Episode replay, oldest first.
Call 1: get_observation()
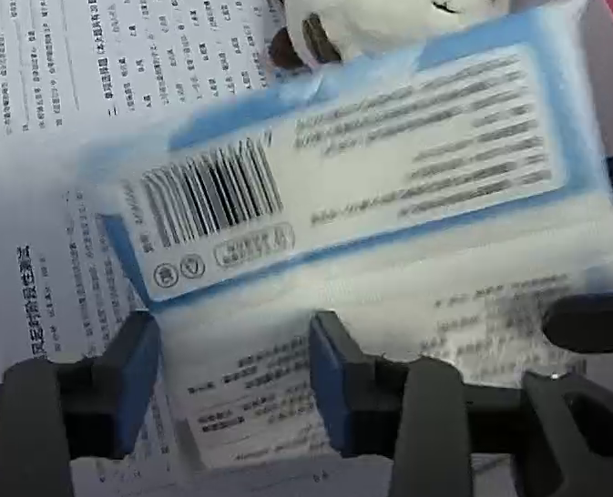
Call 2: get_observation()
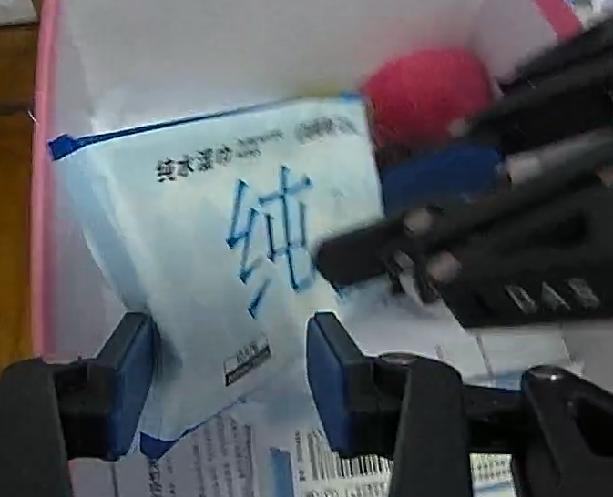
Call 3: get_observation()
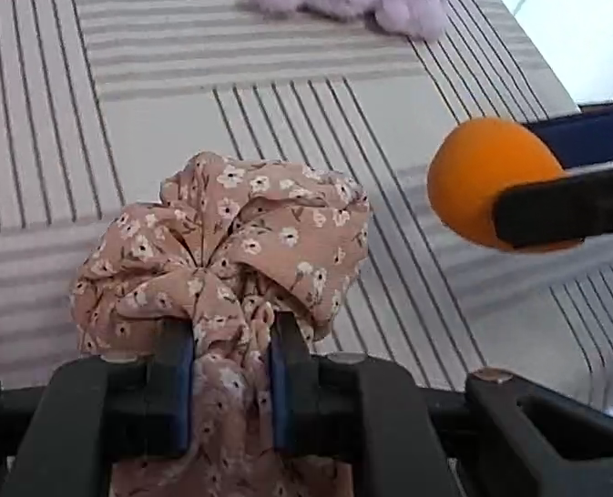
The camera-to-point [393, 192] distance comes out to 310 millimeters.
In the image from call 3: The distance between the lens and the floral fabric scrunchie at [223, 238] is 166 millimeters.
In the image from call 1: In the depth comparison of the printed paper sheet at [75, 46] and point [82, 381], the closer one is point [82, 381].
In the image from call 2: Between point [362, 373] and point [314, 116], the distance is 103 millimeters.
